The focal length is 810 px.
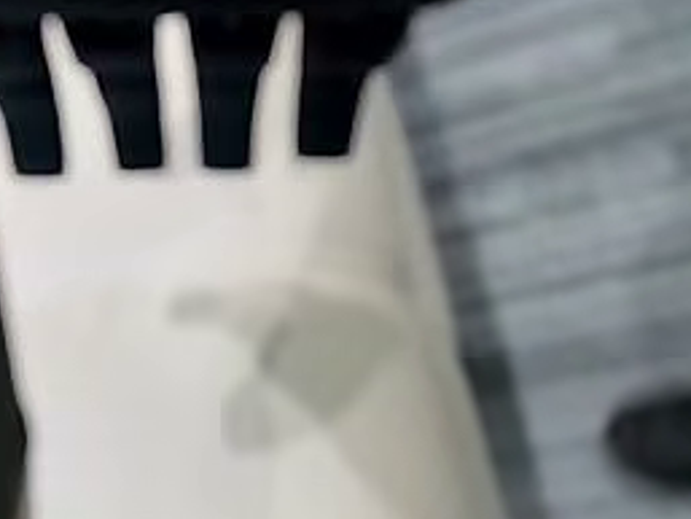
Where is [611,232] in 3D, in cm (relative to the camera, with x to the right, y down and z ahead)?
(19.7, -2.3, 65.3)

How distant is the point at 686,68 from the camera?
662 mm

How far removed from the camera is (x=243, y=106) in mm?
113

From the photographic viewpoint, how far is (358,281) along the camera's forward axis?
260mm

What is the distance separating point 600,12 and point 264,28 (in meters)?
0.647

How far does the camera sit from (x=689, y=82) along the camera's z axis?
0.660m

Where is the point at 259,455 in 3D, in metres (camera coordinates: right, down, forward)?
(-0.027, 0.059, 0.254)

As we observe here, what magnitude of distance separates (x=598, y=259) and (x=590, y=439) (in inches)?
5.17

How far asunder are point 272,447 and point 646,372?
1.466ft

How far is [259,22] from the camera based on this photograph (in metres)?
0.096

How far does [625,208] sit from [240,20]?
604mm

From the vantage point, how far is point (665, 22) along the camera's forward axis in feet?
2.201

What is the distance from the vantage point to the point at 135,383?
27.0 centimetres

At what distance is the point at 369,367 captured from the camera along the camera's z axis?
0.834 feet

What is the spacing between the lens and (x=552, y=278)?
2.162 ft

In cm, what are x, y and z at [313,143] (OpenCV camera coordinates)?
(-0.5, -1.8, 12.3)
